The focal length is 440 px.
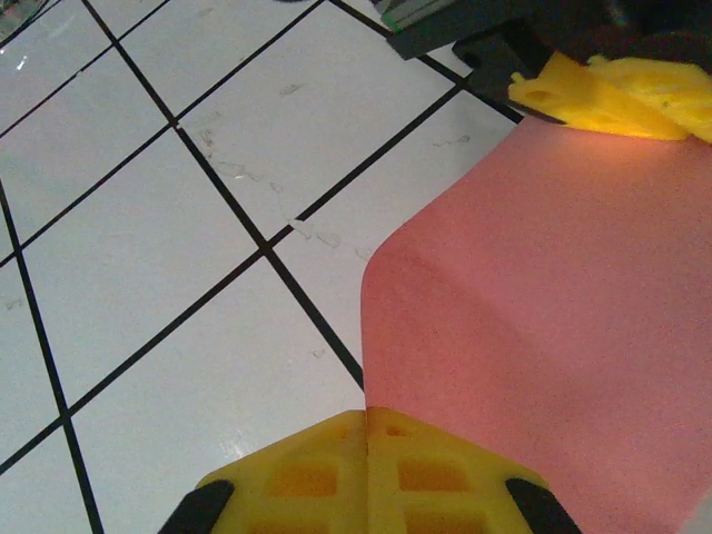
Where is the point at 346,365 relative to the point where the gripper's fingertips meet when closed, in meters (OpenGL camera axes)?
(-0.005, 0.005, -0.047)

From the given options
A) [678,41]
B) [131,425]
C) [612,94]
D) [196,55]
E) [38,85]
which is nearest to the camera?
[678,41]

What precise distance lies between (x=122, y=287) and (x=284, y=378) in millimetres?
89

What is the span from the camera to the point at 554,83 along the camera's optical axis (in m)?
0.115

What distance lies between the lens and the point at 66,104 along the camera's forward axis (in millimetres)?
258

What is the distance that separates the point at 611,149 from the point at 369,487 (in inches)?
4.93

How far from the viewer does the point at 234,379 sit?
0.150m

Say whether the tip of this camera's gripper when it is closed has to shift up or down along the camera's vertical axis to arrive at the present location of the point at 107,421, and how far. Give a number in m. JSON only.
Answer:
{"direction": "down", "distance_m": 0.020}

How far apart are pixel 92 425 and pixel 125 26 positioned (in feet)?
0.802

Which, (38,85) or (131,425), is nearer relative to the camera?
(131,425)

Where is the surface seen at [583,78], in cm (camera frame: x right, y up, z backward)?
(6.0, 5.1, -11.4)

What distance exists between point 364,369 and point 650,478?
78 mm

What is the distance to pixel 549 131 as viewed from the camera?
0.477 ft

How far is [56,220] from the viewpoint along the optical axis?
21.8 cm

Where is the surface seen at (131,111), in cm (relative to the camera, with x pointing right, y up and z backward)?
(-12.0, 8.6, -23.4)

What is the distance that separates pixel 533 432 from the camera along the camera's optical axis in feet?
0.376

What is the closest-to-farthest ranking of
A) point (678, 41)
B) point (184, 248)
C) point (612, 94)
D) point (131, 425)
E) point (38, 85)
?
point (678, 41), point (612, 94), point (131, 425), point (184, 248), point (38, 85)

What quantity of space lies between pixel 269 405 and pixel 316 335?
2.7cm

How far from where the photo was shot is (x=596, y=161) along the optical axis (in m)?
0.134

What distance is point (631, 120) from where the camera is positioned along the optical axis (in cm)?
12.4

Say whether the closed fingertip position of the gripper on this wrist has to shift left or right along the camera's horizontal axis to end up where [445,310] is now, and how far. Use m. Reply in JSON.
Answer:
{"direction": "right", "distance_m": 0.025}

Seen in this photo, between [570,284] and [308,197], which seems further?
[308,197]

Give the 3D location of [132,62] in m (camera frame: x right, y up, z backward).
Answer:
(-0.130, 0.122, -0.254)

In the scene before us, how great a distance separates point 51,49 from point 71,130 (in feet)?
0.306

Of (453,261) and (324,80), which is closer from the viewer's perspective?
(453,261)

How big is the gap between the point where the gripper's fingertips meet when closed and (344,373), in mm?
47

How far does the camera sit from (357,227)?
0.524ft
